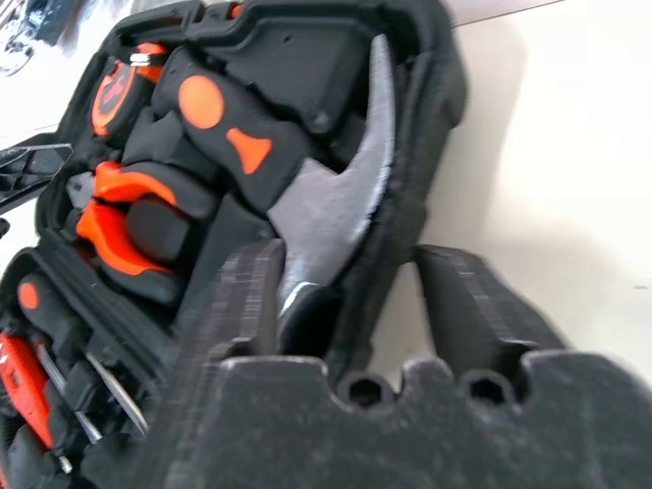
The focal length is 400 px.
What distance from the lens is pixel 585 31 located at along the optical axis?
115mm

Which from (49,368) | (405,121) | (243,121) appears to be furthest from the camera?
(49,368)

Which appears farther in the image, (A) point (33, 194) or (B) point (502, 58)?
(A) point (33, 194)

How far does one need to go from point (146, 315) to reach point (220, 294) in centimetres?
10.2

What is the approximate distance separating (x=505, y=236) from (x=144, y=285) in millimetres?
131

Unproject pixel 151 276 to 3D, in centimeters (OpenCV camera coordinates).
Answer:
(-6.7, 1.4, 15.8)

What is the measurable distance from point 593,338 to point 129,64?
0.234m

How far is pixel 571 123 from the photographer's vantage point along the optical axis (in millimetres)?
110

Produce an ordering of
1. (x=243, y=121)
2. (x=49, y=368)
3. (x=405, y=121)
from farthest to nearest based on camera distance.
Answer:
(x=49, y=368) > (x=243, y=121) > (x=405, y=121)

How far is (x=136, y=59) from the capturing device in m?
0.207

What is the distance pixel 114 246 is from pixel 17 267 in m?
0.083

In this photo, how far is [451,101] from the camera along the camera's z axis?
11.7 centimetres

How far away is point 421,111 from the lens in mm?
113

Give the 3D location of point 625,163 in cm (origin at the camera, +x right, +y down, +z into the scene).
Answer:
(7.5, -1.9, 10.1)

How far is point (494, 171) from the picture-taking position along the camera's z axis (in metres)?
0.117

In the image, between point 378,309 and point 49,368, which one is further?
point 49,368

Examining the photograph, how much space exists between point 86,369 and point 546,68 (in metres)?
0.196

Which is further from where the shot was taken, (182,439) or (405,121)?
(405,121)

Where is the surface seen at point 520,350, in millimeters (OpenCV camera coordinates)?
(28, 16, 57)

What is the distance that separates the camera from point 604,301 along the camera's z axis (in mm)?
95

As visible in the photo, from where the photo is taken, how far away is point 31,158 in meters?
0.224

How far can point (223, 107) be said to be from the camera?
0.150m

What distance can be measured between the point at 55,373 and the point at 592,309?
21.1 cm
